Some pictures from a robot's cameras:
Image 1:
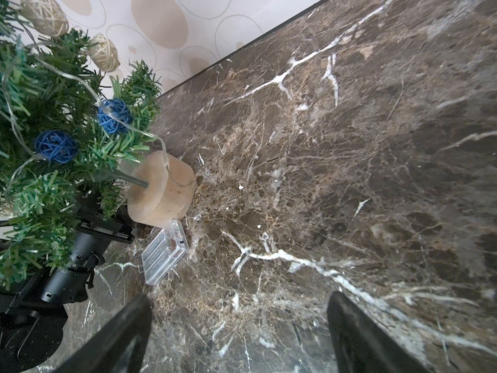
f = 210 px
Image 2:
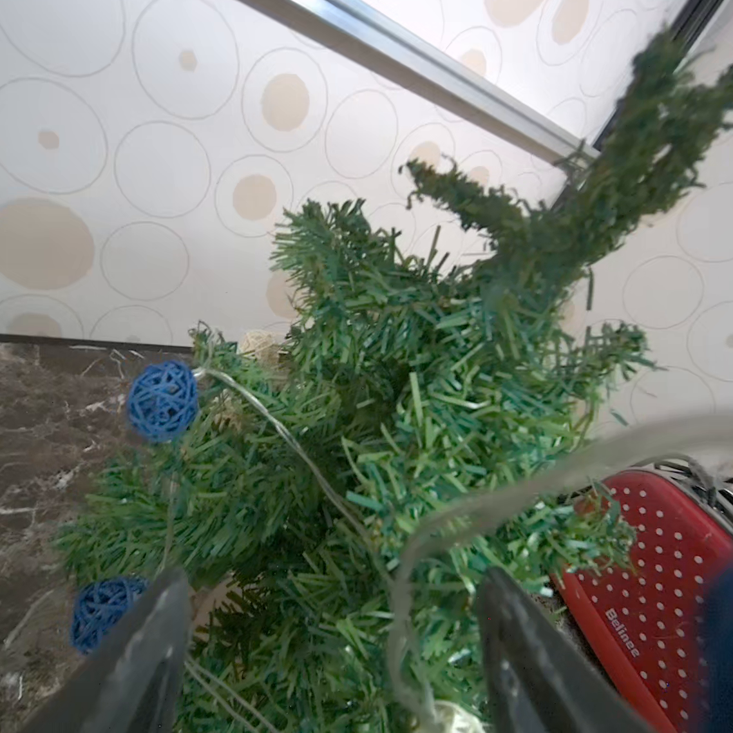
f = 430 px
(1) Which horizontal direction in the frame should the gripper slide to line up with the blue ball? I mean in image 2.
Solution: Left.
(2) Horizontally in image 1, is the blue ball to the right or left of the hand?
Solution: Left.
